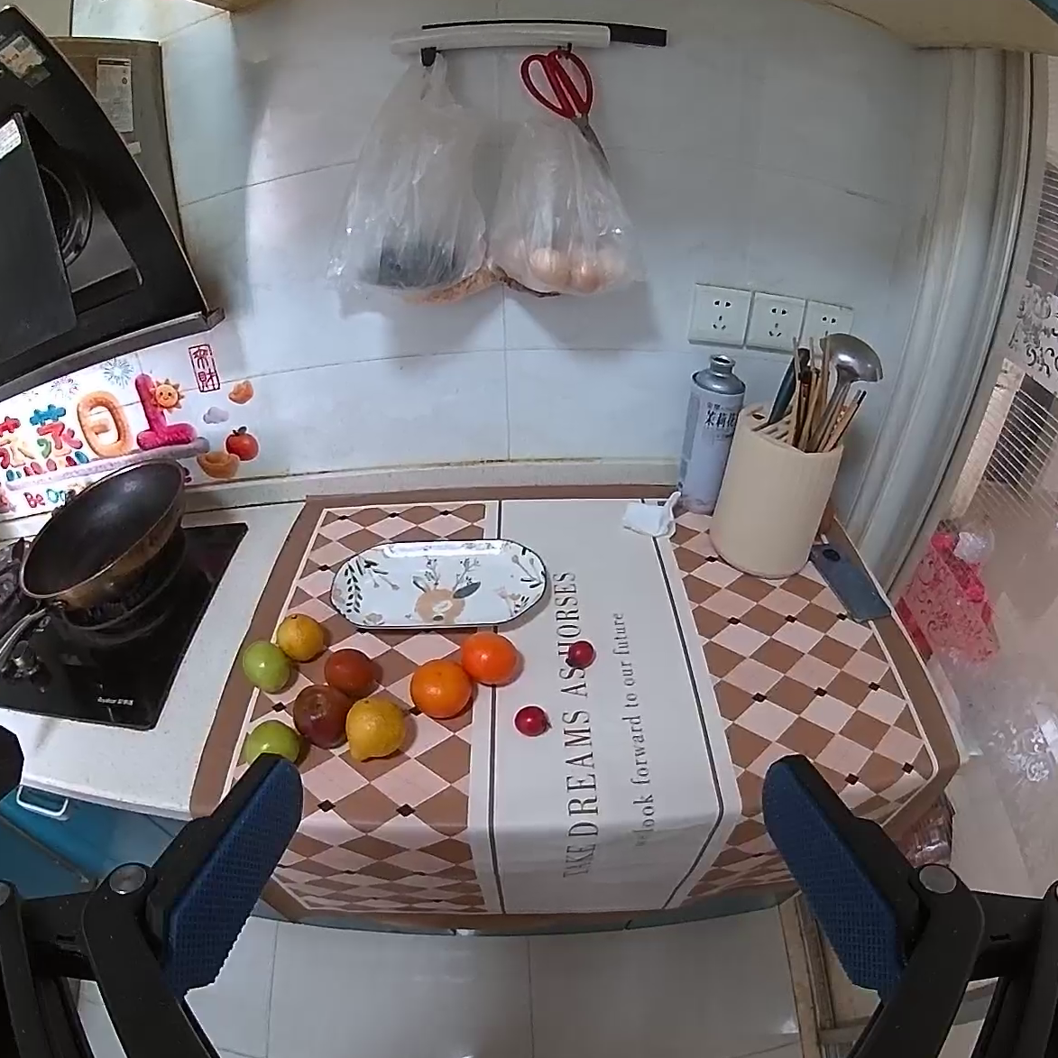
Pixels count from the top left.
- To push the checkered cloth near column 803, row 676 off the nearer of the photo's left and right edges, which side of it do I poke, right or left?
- left
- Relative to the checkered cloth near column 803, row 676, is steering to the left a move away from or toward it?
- away from
